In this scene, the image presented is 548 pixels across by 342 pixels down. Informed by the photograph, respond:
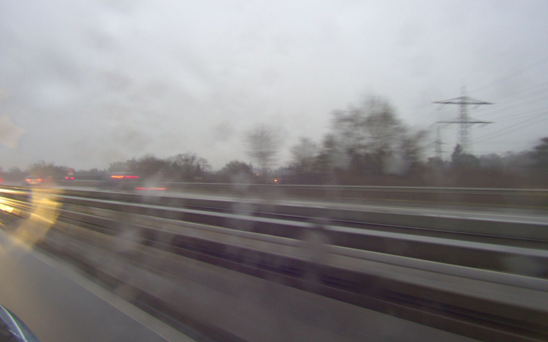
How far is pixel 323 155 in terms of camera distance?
3994 centimetres

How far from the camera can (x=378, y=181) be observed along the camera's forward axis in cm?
2103

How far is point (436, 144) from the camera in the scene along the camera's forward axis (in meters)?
36.5

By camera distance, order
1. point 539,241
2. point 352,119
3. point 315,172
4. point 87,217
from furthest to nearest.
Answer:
point 352,119, point 315,172, point 87,217, point 539,241

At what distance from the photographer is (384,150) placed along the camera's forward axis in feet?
123

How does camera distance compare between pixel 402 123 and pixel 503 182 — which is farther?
pixel 402 123

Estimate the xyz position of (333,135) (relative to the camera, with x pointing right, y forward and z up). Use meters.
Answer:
(8.01, 42.62, 4.70)

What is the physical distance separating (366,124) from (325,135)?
7758 millimetres

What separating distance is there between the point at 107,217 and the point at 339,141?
110 ft

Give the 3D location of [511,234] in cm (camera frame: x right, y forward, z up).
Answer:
(242, 326, -64)

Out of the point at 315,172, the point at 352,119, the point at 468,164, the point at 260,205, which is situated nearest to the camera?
the point at 260,205

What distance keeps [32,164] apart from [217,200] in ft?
44.9

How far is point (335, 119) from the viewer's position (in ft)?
131

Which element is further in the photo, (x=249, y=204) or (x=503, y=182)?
(x=503, y=182)

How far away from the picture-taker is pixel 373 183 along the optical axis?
21.5 metres

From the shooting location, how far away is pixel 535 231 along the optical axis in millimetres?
3038

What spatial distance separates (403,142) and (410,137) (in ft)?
2.78

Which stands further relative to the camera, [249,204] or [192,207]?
[192,207]

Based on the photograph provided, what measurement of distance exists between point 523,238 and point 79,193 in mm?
11935

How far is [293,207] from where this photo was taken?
190 inches

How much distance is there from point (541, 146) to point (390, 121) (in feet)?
170

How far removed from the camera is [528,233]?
3107mm

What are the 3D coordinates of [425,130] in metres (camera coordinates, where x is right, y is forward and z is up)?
(16.53, 34.56, 4.30)
